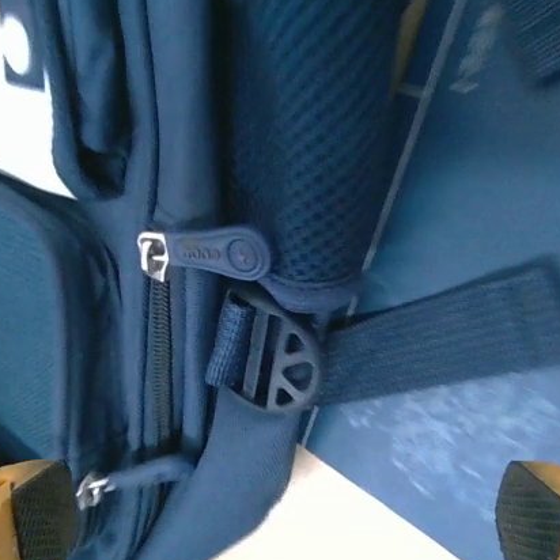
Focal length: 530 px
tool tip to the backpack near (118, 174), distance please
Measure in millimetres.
101

